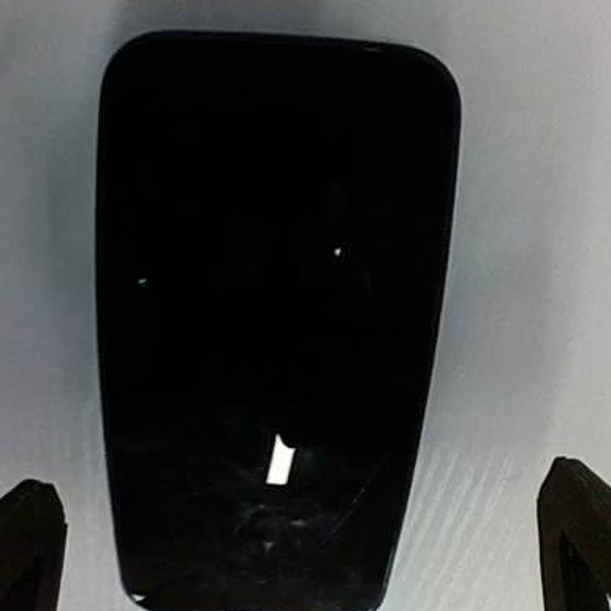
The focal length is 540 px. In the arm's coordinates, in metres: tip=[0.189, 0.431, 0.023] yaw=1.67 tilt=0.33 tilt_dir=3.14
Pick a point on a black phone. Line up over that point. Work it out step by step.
Black phone: pixel (277, 168)
Going straight down, the gripper lands at: (282, 459)
Offset right in the image ≈ 0.000 m
Offset up in the image ≈ 0.064 m
Image right, in the arm's axes = (cos(yaw), sin(yaw)) = (cos(1.67), sin(1.67)) = (-0.099, 0.995)
Image up, in the arm's axes = (-sin(yaw), cos(yaw)) = (-0.995, -0.099)
Move = offset right × image right + offset up × image up = 0.000 × (-0.099, 0.995) + 0.064 × (-0.995, -0.099) = (-0.064, -0.006) m
New position = tip + move = (0.189, 0.431) + (-0.064, -0.006) = (0.125, 0.425) m
Distance to move = √((-0.064)² + (-0.006)²) = 0.064 m
Lined up before the move (within 0.02 m)? 0.064 ≥ 0.02, so no
